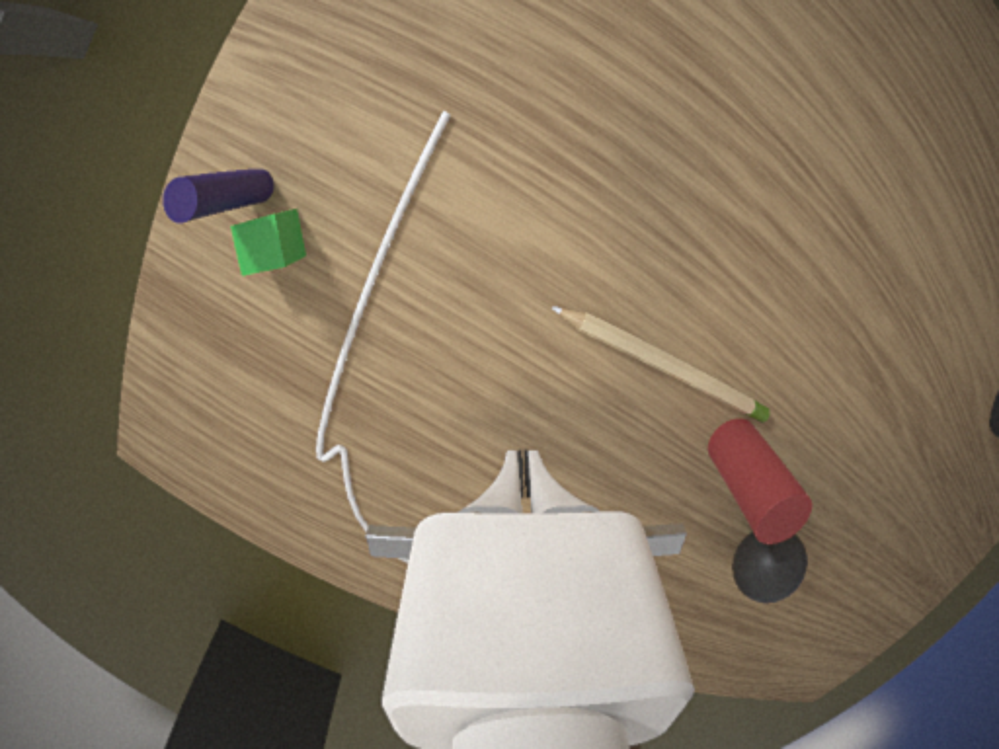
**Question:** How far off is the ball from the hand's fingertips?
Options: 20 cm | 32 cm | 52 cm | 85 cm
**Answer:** 20 cm

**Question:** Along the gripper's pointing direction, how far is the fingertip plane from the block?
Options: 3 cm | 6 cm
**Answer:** 3 cm

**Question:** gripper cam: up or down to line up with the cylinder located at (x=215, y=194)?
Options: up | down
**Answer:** up

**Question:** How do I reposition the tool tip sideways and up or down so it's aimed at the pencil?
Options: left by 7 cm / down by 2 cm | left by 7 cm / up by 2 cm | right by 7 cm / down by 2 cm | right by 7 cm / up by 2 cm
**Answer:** right by 7 cm / up by 2 cm

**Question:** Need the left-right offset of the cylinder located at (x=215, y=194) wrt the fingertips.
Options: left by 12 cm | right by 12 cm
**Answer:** left by 12 cm

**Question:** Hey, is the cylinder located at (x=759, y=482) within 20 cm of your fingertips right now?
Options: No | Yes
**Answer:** Yes

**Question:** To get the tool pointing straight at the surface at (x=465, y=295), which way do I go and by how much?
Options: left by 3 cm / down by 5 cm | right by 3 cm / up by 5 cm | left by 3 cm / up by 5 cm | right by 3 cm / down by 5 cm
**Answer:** left by 3 cm / up by 5 cm

